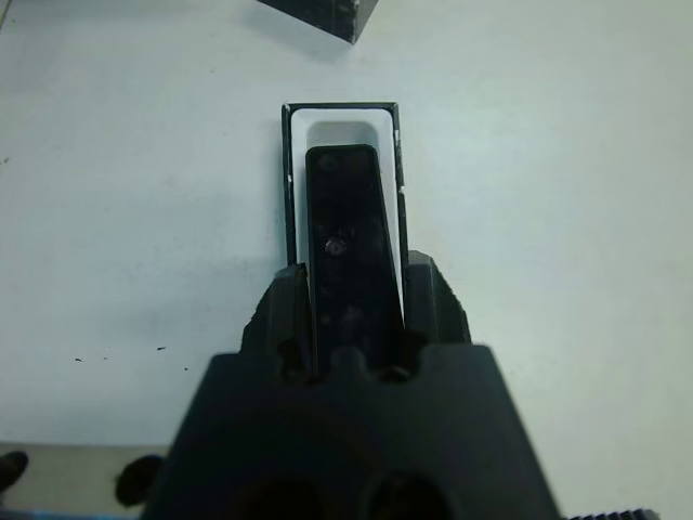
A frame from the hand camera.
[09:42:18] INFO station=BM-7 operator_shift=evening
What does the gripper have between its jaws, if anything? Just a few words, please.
A long black rectangular block
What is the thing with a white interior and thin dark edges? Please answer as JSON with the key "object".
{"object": "open box"}
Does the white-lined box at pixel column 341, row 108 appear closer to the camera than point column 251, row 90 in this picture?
yes
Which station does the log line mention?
The log line mentions station BM-7.
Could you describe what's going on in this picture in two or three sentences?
A dark gripper reaches over a pale, smooth surface with a long black block between its jaws. Beneath the block is an open box with a white interior and dark edges. Part of another dark object shows at the top, and a few small dark specks are scattered on the surface.
